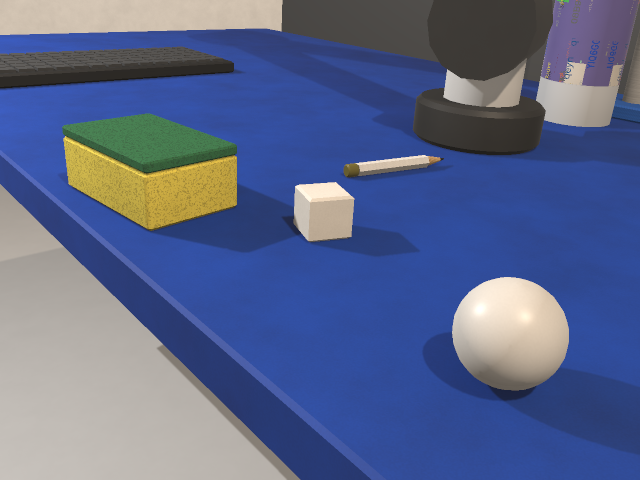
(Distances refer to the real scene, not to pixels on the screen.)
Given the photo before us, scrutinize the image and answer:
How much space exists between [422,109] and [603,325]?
30.0 cm

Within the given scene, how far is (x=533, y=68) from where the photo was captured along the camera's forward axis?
925mm

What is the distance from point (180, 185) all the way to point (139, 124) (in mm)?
75

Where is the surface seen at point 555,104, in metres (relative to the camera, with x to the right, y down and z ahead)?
(0.236, -0.136, 0.630)

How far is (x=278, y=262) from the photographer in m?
0.312

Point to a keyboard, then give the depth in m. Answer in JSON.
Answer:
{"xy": [106, 65], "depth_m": 0.714}

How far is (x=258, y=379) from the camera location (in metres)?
0.228

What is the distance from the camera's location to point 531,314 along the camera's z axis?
0.207 m

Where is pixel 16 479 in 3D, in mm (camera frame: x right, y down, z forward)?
(-571, 451, 1184)

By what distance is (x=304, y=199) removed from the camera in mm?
332

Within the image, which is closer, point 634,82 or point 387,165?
point 387,165

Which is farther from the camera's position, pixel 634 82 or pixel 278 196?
pixel 634 82

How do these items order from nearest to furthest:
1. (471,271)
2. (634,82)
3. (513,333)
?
(513,333) < (471,271) < (634,82)

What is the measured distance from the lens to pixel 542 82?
2.111 feet

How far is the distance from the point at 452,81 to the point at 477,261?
9.77 inches

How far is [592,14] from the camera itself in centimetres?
58.5

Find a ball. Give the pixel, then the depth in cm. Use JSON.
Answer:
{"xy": [510, 333], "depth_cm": 20.6}

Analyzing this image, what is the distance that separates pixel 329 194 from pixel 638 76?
0.490 meters

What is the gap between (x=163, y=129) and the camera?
38.2 cm
